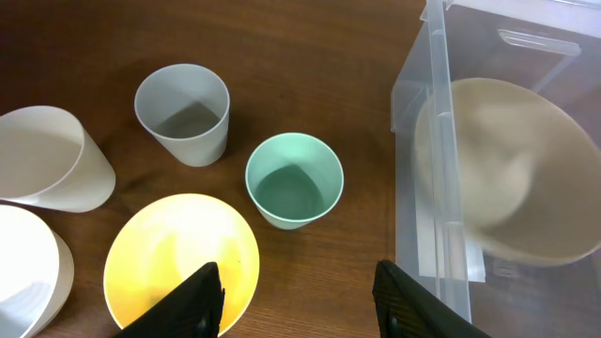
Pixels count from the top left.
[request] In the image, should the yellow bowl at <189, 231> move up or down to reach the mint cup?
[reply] Up
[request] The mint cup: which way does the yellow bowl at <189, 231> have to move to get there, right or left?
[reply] Right
